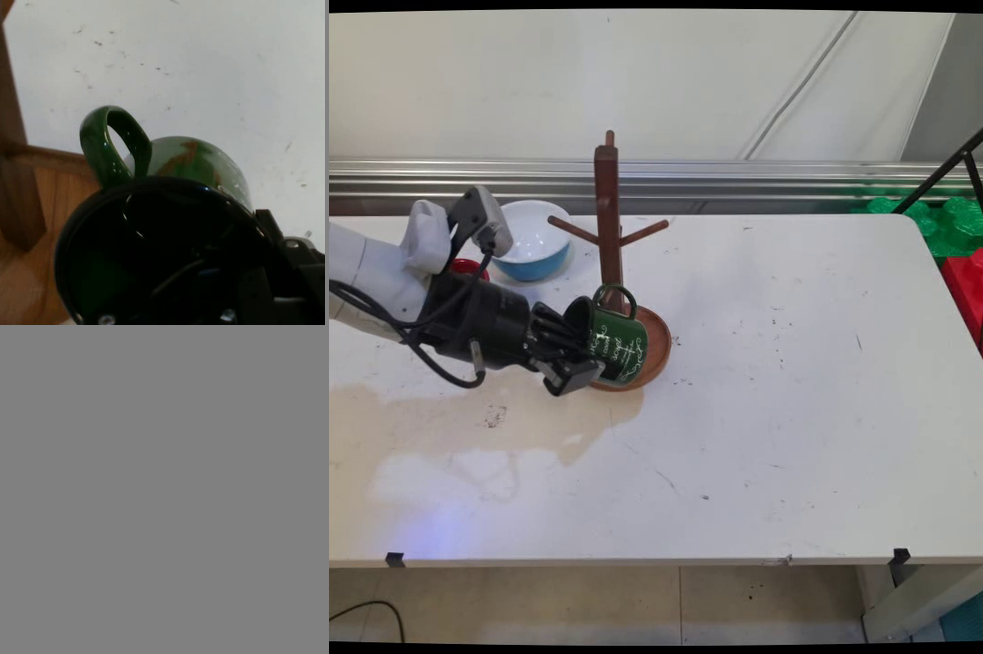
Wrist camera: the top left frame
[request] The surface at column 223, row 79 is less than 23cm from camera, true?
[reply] no
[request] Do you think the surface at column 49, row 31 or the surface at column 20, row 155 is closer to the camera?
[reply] surface at column 20, row 155
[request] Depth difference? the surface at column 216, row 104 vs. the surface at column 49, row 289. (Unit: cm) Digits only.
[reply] 14.1
